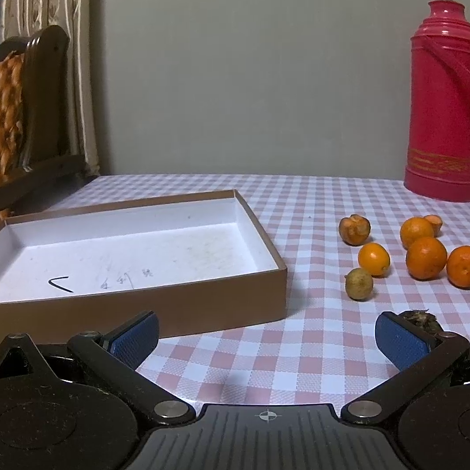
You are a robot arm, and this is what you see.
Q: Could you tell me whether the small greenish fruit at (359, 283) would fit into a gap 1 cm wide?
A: No
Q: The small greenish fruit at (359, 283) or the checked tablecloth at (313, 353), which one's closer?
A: The checked tablecloth
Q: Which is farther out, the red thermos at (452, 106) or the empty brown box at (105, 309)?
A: The red thermos
